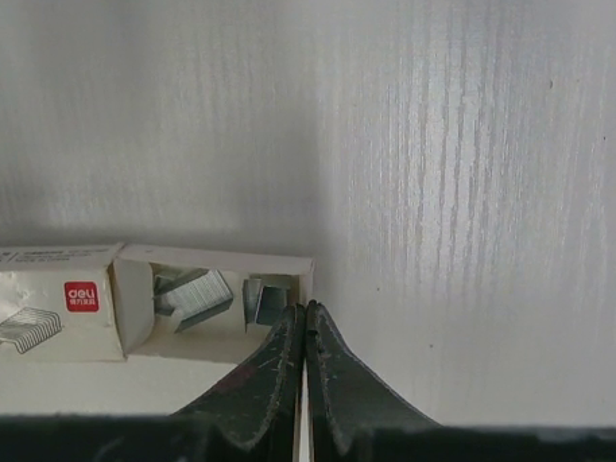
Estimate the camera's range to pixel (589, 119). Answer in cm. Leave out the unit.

14.1

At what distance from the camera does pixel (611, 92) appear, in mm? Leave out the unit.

138

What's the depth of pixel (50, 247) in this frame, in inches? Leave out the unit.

6.0

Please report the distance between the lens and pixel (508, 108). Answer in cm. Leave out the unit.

14.0

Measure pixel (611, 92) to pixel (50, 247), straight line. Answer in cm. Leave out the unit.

16.1

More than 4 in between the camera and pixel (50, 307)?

Yep

